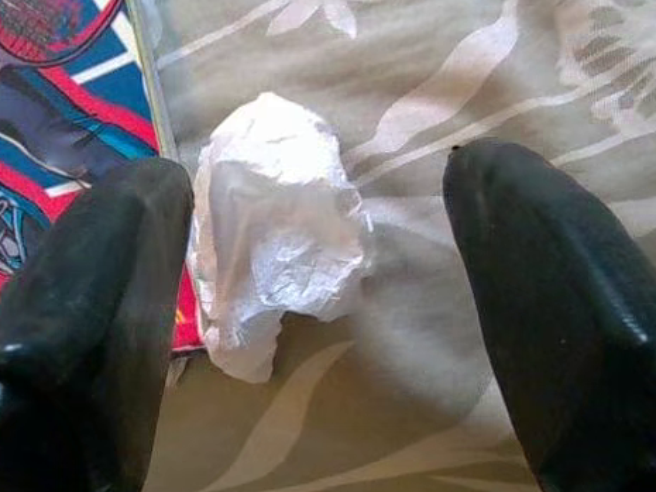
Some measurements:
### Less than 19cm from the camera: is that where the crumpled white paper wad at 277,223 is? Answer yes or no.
yes

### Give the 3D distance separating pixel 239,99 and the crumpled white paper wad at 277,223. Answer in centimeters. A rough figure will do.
5cm

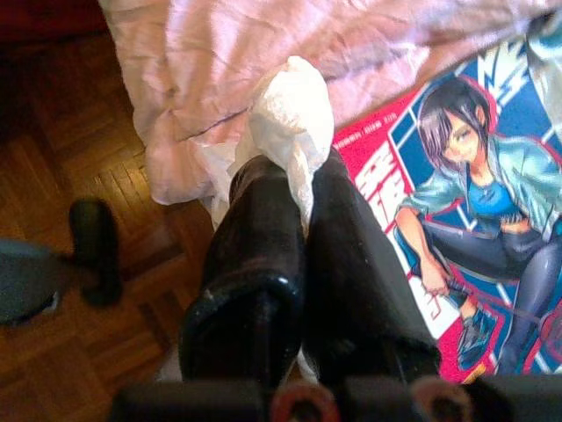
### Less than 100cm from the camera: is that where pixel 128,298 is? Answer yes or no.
yes

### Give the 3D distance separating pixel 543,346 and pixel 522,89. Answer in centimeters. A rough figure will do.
16cm

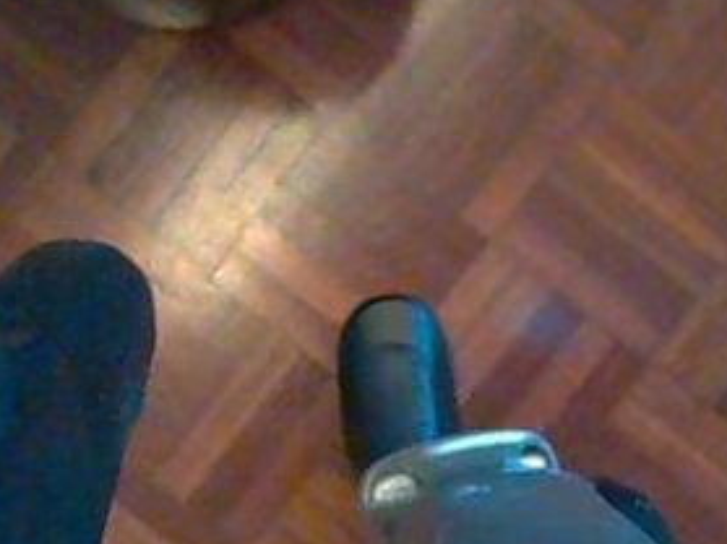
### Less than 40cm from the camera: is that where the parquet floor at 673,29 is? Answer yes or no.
no

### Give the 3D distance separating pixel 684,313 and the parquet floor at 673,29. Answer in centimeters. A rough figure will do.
17cm

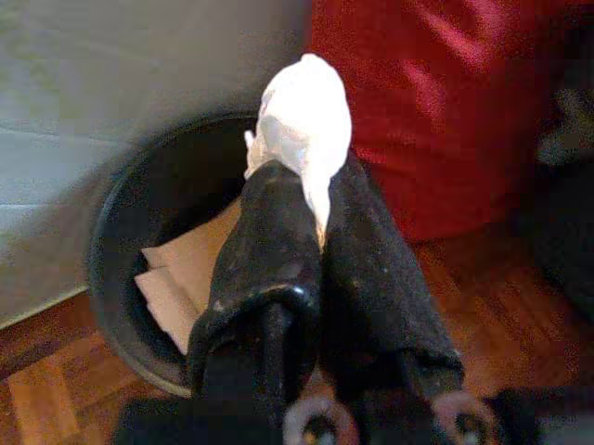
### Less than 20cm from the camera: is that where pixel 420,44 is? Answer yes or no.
no

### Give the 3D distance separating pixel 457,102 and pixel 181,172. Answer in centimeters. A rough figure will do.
29cm

